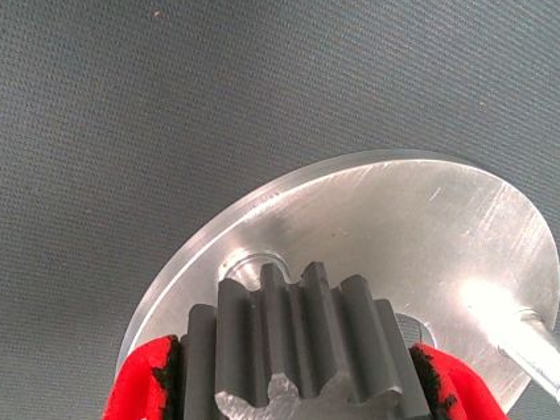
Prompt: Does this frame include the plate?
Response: Yes

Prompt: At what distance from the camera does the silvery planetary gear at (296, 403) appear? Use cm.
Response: 7.4

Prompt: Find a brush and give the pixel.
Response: Not in view

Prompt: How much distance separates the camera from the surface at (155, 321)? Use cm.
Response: 11.8

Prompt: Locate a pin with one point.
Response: (552, 367)

